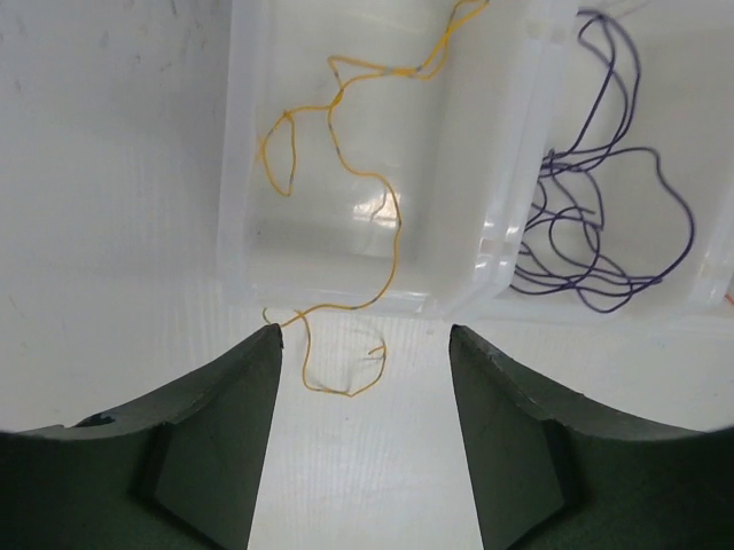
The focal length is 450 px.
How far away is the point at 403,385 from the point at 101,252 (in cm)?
20.3

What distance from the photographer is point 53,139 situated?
0.229 meters

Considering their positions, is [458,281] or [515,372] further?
[458,281]

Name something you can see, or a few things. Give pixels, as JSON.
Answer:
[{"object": "pale yellow-tan cable", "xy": [397, 220]}, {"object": "purple cable", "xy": [598, 230]}]

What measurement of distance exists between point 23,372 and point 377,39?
280 mm

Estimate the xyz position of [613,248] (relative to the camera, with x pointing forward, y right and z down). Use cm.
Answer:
(28.0, 15.2, -2.1)

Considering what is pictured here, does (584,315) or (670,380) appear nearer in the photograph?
(584,315)

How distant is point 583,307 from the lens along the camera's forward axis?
0.265m

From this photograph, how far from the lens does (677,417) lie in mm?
360

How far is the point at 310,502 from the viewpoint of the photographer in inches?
12.91

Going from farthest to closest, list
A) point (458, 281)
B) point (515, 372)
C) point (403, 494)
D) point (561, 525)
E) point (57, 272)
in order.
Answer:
point (403, 494) → point (57, 272) → point (458, 281) → point (515, 372) → point (561, 525)

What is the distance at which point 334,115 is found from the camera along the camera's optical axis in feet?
0.803

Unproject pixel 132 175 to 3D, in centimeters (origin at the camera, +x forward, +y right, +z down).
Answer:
(24.0, -12.8, -5.7)

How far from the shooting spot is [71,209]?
24.1cm

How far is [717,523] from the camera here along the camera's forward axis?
0.040 m

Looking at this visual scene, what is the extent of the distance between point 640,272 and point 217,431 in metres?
0.253

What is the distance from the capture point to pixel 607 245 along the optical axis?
0.929 feet

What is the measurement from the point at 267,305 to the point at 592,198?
20.7 centimetres
